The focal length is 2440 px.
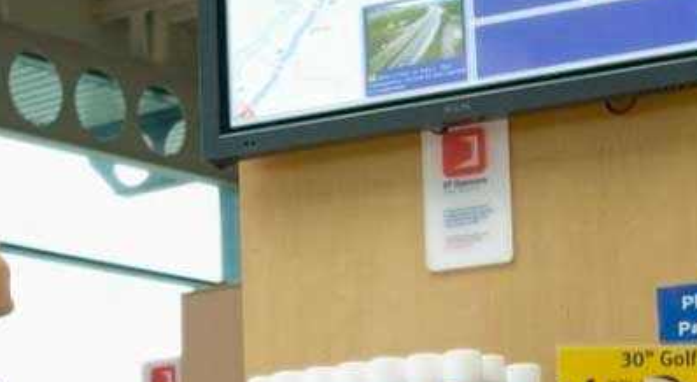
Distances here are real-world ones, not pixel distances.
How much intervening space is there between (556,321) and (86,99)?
36.8 ft

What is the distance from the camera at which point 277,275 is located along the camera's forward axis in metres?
4.79

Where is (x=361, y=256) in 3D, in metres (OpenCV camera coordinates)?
(0.03, 0.13, 4.68)

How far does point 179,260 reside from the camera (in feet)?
53.4

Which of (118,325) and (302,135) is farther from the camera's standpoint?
(118,325)

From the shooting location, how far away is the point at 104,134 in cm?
1545

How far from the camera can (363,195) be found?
4.68 meters

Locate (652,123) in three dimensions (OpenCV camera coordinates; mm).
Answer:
(543, -121, 4375)

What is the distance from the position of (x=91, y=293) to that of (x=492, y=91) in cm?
1137

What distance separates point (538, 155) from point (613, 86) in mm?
311

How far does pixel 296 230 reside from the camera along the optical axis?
477cm

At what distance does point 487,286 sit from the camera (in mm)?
4501

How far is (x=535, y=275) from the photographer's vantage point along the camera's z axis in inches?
175

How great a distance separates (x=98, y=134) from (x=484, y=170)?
1105 centimetres

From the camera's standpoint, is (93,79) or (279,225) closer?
(279,225)

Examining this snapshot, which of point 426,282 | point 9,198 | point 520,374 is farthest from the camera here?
point 9,198

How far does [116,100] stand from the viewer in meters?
15.5

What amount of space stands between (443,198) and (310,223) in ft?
1.02

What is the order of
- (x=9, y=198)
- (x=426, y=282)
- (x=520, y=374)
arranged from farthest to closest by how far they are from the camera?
(x=9, y=198) > (x=426, y=282) > (x=520, y=374)

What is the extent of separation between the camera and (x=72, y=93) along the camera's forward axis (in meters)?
15.1

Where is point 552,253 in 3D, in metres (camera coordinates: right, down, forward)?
(0.37, 0.11, 4.44)

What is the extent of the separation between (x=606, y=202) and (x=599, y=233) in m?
0.06
